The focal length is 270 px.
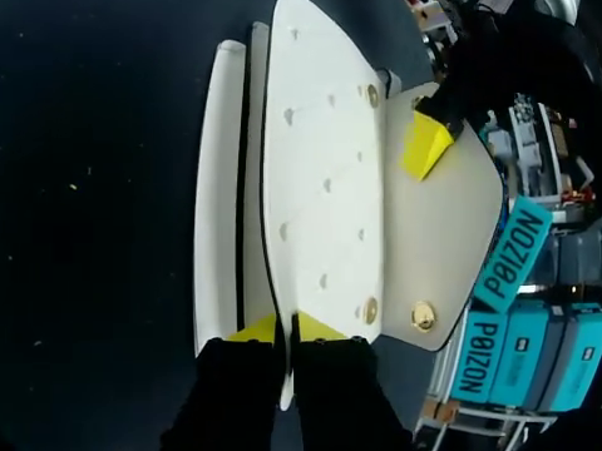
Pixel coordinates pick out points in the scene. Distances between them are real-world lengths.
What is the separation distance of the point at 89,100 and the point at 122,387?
14.0cm

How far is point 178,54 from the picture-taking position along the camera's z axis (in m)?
0.115

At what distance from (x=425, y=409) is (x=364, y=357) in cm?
108.8

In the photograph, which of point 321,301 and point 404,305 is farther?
point 404,305

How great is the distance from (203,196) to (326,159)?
65 mm

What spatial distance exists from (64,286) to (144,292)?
0.132 feet

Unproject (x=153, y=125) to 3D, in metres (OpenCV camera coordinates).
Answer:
(-0.072, -0.049, 0.109)

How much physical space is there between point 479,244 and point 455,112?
79mm

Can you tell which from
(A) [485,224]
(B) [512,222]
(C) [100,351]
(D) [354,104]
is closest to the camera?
(C) [100,351]

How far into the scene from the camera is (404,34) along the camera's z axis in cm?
39.8

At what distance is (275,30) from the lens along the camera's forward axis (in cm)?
10.2

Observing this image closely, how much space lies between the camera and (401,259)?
6.70 inches

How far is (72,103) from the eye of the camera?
7.8 cm

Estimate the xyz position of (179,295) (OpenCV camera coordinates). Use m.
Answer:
(-0.060, 0.035, 0.119)

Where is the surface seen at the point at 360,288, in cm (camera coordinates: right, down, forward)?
(3.6, 3.9, 15.6)

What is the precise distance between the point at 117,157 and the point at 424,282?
7.29 inches

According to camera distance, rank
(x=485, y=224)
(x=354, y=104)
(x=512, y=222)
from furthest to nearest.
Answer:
1. (x=512, y=222)
2. (x=354, y=104)
3. (x=485, y=224)

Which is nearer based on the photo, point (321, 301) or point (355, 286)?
point (321, 301)

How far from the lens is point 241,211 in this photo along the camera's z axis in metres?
0.136

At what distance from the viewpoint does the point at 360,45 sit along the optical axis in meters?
0.256

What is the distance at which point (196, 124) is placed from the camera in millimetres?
126

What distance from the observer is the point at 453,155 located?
14.4 cm

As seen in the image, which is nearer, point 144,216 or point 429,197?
point 144,216
